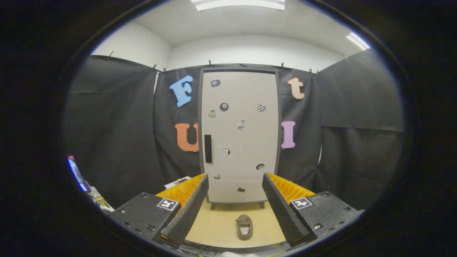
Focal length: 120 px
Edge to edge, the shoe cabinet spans 38.9 cm.
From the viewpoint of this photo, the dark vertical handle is 52.9 cm away.
